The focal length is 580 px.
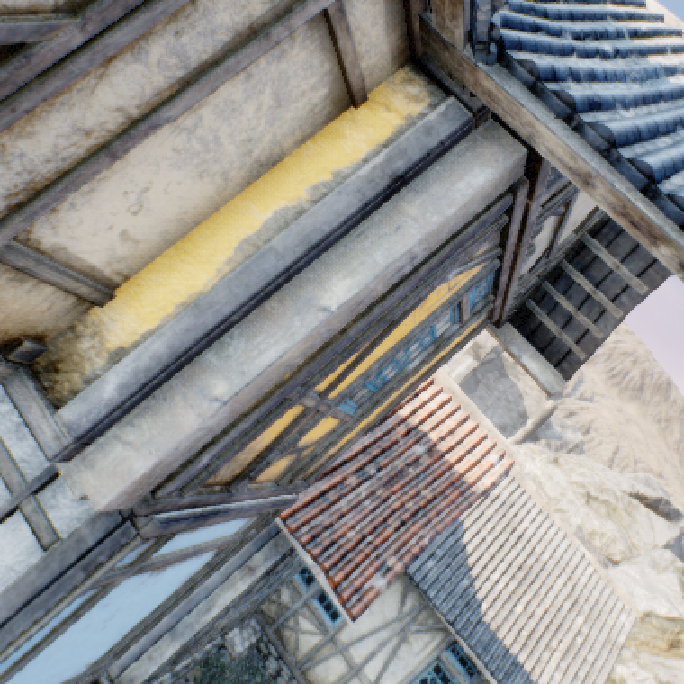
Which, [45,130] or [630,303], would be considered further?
[630,303]

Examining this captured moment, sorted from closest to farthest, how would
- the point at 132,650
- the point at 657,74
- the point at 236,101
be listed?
the point at 236,101, the point at 657,74, the point at 132,650

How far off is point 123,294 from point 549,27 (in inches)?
121

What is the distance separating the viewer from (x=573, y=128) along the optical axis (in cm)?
262

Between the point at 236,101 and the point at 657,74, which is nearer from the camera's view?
the point at 236,101

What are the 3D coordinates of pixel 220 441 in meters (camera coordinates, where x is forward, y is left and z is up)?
(3.46, 0.66, -0.54)

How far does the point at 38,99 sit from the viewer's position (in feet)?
6.98

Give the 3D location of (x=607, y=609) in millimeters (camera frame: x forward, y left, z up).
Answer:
(12723, -5954, -5880)

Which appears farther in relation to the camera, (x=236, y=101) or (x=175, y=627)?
(x=175, y=627)

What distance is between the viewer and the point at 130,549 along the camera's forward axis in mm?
3674

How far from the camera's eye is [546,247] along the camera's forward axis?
5.47m

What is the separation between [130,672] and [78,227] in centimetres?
747

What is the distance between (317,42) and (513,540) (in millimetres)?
12436

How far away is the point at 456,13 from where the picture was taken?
262cm

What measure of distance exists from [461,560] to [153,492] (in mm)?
10208

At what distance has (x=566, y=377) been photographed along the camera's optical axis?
6929 mm

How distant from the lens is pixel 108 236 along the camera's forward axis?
117 inches

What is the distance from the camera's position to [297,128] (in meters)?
3.17

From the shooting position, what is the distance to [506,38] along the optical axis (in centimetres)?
275

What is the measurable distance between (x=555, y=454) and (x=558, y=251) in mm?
42257

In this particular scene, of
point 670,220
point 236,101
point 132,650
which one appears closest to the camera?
point 670,220

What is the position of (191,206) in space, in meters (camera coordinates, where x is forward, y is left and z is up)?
(3.16, 0.78, 0.74)

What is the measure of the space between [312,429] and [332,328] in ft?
5.25
